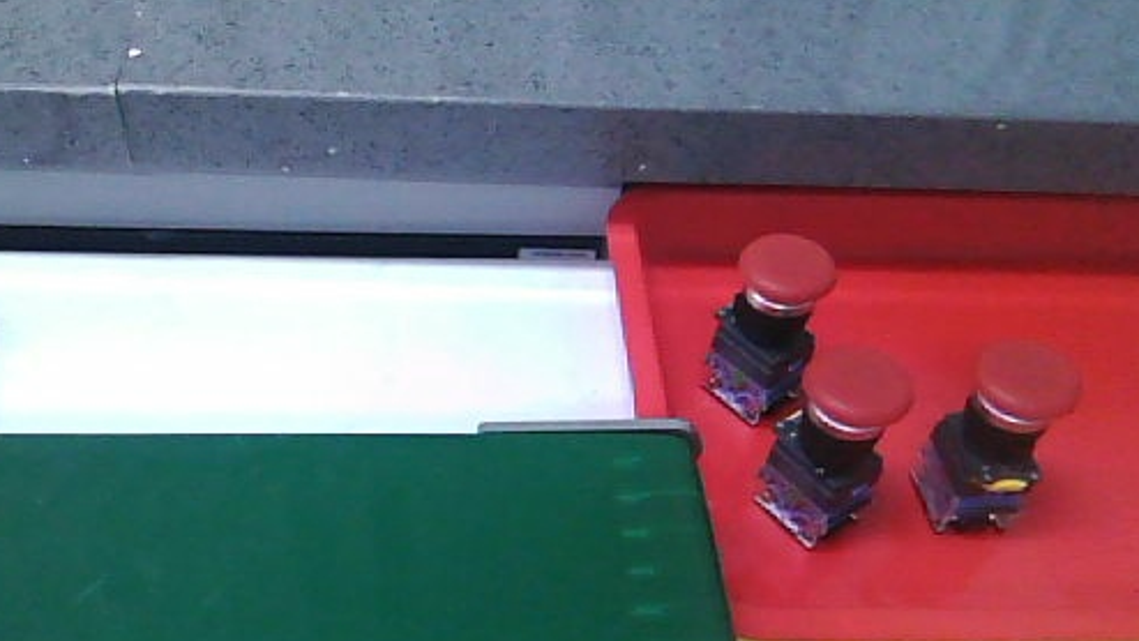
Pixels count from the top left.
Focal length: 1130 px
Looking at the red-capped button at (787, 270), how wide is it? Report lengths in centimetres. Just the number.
3.6
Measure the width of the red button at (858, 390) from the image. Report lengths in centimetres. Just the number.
3.6
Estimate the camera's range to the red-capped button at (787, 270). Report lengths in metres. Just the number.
0.443
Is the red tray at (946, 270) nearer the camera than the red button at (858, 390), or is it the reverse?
red button
